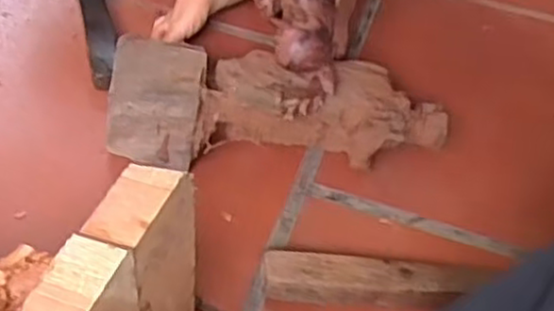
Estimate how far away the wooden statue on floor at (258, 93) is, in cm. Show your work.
Endpoints: (108, 95), (448, 132)
True span ≈ 38.5 cm
Span in the image = √((448 − 108)² + (132 − 95)²) = 342 px
Focal length ≈ 730 px
Depth = focal length × true span ÷ span in the image = 730 × 38.5 ÷ 342 = 82.2 cm
